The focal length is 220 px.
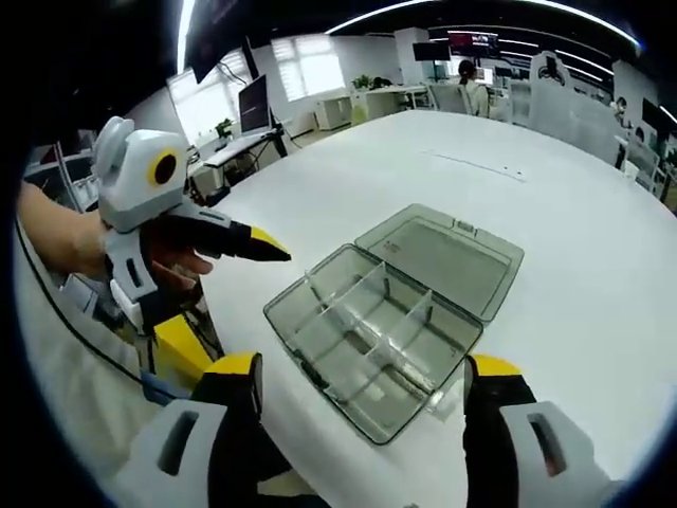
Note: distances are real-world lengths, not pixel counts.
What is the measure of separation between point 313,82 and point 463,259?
5.31 meters

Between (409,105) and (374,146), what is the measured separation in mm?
4219

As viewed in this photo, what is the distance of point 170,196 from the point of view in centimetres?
13.6

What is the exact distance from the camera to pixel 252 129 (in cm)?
80.5

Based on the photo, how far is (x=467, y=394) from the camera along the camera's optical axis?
0.258ft

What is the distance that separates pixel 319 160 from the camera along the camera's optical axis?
0.62 metres

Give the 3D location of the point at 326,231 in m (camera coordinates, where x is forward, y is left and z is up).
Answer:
(0.350, 0.044, 0.040)

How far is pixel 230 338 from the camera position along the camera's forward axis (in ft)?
0.78

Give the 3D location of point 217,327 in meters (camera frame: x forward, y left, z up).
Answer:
(0.254, 0.188, -0.097)

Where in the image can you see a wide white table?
(592, 265)

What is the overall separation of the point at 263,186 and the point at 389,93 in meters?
4.29

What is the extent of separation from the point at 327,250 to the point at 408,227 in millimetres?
118

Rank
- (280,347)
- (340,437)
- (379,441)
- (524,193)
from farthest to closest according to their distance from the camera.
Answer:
1. (524,193)
2. (280,347)
3. (340,437)
4. (379,441)

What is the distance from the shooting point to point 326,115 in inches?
159.62

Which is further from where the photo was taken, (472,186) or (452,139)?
(452,139)

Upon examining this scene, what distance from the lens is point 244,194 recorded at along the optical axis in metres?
0.58

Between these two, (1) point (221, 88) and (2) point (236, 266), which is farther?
(1) point (221, 88)

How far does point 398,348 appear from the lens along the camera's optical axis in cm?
19.2
